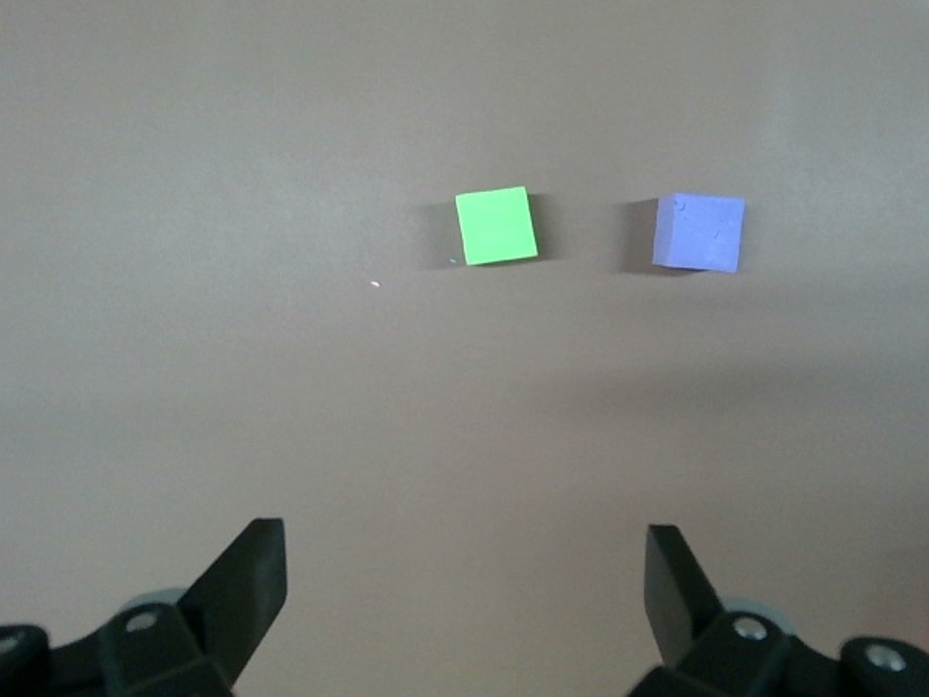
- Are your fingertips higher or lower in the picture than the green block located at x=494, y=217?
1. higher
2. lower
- 2
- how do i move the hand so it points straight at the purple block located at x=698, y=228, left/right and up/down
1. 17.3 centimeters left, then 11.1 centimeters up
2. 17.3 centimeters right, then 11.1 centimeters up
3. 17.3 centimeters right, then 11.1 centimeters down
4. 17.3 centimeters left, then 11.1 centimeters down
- 2
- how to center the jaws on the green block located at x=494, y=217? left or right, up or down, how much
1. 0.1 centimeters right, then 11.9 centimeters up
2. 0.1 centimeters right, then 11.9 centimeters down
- 1
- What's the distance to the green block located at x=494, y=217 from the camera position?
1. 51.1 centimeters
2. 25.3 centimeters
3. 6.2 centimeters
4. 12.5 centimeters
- 1
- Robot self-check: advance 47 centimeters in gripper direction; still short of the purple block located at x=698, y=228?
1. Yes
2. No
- 2
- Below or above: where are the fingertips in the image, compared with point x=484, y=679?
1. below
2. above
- 2
